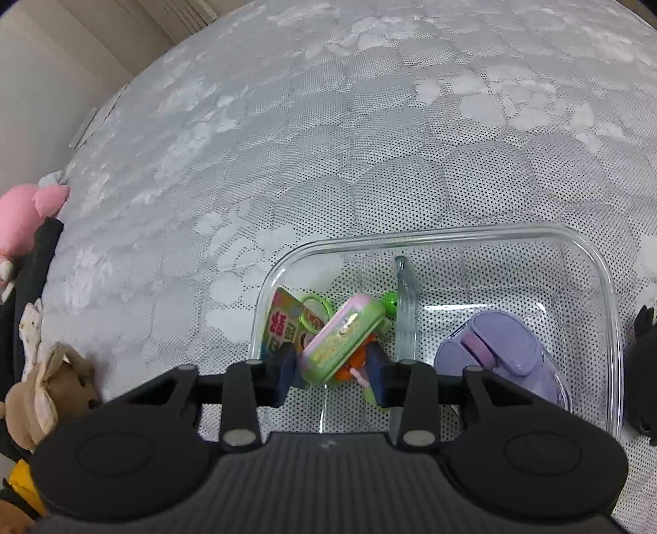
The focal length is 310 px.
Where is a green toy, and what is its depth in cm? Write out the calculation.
Pixel: (343, 339)
Edge pixels: (303, 379), (377, 297)
Size in the image = √((377 − 303)² + (379 − 297)²) = 110 px
True size ≈ 5.1 cm
Depth = focal length × true size ÷ size in the image = 310 × 5.1 ÷ 110 = 14.4 cm
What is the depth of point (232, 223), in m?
0.278
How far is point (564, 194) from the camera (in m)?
0.168
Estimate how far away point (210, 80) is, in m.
0.462
